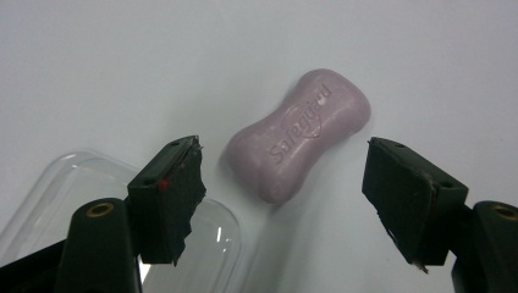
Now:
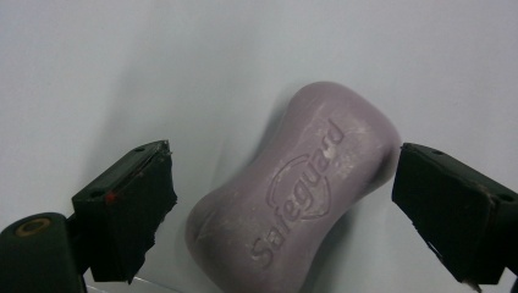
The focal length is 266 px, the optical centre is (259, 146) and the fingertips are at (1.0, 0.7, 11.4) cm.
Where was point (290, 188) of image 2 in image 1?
[296, 119]
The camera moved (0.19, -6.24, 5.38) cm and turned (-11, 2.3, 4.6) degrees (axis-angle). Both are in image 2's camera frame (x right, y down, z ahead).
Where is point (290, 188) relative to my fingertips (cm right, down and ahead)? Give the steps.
In image 1: (296, 119)
Lens distortion: small
With the camera's turn undone = (296, 119) rotated by (11, -2.3, -4.6) degrees = (282, 63)
Shift in y = 63 − 188 = -125 px
Pixels from centre = 63 − 146 = -83 px
Depth = (focal length × move down − pixels from centre × move ahead) ÷ shift = (266 × (-6.24) − (-83) × 5.38) ÷ (-125) = (-1659.84 − (-446.54)) ÷ (-125) = -1213.3 ÷ (-125) = 9.7 cm
Right of the camera = (x − centre x) × depth ÷ focal length = (290 − 259) × 9.7 ÷ 266 = 1.1 cm
Down from the camera = (y − centre y) × depth ÷ focal length = (188 − 146) × 9.7 ÷ 266 = 1.5 cm
From the fingertips = (right, down, depth) − fingertips = (1.1, 1.5, 9.7) − (1.0, 0.7, 11.4) = (0.1, 0.8, -1.7) cm
If I closed now, would that point be between the fingertips? yes
